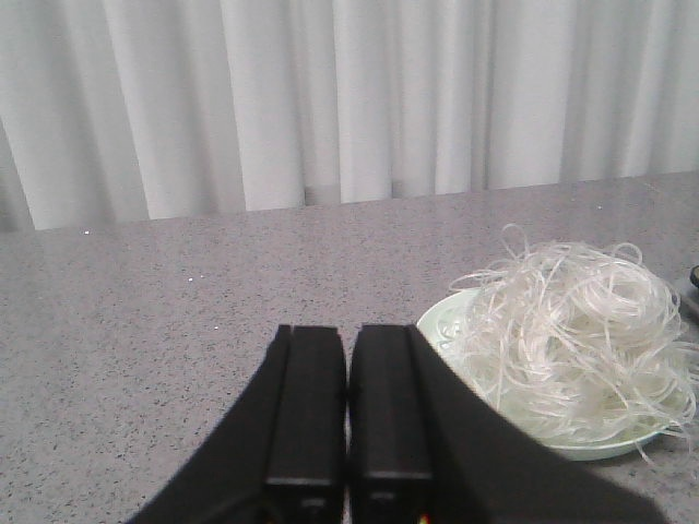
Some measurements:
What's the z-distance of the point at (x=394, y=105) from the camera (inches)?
28.3in

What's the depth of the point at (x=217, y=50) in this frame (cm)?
67.4cm

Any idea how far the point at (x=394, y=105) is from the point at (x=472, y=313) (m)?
0.405m

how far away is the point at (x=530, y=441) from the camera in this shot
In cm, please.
7.2cm

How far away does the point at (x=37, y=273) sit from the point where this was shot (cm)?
60.9cm

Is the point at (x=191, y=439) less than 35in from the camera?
Yes

